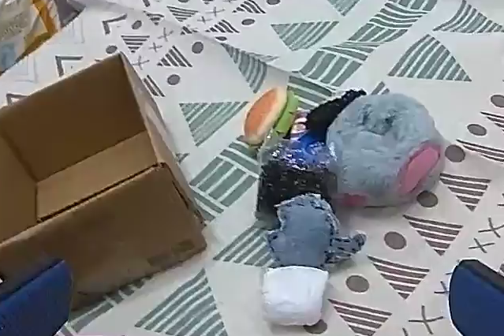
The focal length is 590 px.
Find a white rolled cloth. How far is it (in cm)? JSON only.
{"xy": [293, 295], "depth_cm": 38.1}
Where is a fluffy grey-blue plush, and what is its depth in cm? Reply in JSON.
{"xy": [379, 149], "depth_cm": 42.0}
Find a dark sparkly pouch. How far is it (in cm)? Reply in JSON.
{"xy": [293, 173], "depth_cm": 43.1}
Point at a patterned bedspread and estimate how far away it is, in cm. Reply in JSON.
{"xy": [478, 11], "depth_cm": 58.5}
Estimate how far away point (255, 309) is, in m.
0.408
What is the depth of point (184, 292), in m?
0.433
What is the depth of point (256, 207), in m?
0.451
